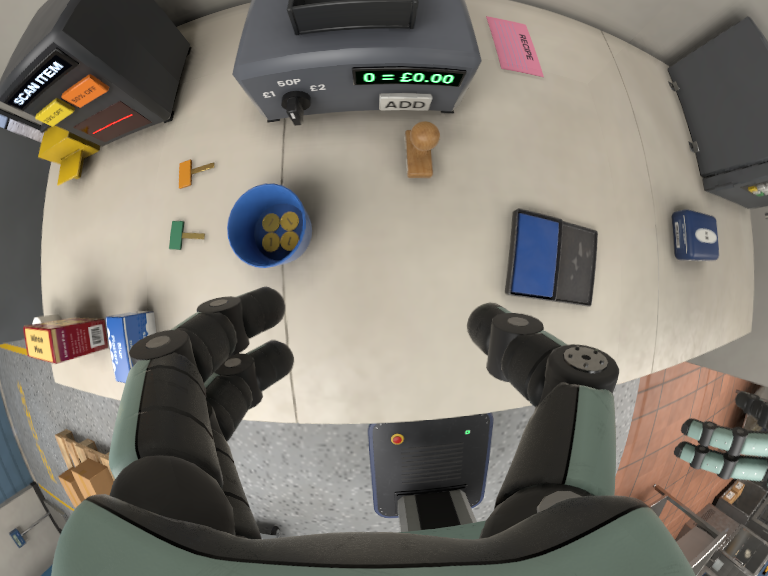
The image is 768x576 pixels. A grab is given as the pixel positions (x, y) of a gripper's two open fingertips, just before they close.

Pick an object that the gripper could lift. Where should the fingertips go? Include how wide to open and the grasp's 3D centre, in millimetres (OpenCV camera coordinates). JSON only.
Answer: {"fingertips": [[400, 135], [444, 151]], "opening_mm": 52, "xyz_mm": [42, -160, 304]}

